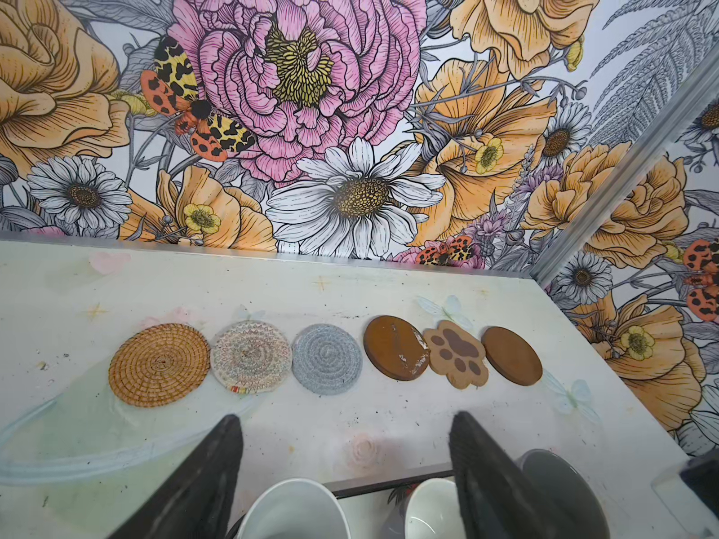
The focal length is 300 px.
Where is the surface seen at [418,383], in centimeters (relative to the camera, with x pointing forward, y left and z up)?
(47.0, -8.8, -16.2)

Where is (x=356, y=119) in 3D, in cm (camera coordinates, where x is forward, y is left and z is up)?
(48.1, 0.7, 22.6)

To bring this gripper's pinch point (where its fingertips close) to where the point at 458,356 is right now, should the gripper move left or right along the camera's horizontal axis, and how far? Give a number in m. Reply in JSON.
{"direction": "right", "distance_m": 0.170}

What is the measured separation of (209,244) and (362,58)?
0.401 metres

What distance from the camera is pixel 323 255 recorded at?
648 mm

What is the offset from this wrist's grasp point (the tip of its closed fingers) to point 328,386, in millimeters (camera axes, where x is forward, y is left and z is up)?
(320, 39, -100)

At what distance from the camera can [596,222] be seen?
74.1cm

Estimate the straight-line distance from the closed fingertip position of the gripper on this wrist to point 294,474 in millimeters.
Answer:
297

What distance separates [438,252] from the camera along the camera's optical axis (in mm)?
728

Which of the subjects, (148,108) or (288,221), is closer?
(148,108)

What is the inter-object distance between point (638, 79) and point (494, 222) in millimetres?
332

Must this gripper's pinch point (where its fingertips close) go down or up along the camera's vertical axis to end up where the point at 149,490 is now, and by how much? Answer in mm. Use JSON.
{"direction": "down", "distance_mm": 150}

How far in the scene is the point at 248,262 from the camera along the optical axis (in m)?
0.542

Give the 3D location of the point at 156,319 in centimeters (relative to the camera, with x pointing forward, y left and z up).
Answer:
(41.2, 28.3, -6.4)

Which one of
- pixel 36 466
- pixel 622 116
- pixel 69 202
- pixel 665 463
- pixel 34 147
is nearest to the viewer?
pixel 36 466

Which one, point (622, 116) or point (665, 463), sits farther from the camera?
point (622, 116)

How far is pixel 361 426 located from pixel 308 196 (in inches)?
14.23

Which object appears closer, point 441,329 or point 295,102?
point 295,102

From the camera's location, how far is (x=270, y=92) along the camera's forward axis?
427 mm

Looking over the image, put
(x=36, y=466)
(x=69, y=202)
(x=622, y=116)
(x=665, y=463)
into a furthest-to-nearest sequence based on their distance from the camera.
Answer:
(x=622, y=116) → (x=665, y=463) → (x=69, y=202) → (x=36, y=466)

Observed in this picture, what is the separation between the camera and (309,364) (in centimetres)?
43.1

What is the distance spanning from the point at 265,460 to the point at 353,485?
0.103 m

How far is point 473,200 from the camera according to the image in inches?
25.61

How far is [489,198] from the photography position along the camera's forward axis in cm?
65.6

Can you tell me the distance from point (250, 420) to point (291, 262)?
0.287 m

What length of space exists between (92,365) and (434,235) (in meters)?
0.616

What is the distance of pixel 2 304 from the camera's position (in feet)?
1.187
